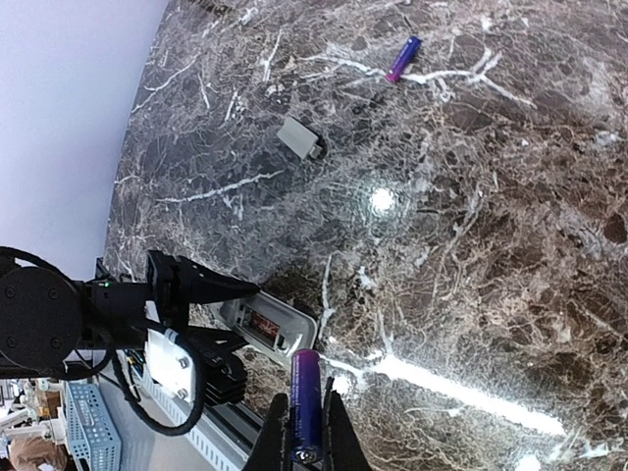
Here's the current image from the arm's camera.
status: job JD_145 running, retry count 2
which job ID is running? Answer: The running job is JD_145.
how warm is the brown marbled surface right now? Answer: Can't tell from a photo.
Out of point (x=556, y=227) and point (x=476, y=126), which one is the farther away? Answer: Point (x=476, y=126)
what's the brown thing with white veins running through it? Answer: It's a marble-patterned surface, likely a tabletop.
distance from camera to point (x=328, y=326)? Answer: 263 mm
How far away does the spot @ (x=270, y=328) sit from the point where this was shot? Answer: 288 mm
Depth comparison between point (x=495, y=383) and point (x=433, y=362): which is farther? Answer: Point (x=433, y=362)
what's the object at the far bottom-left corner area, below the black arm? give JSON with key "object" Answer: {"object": "light blue plastic basket with holes"}
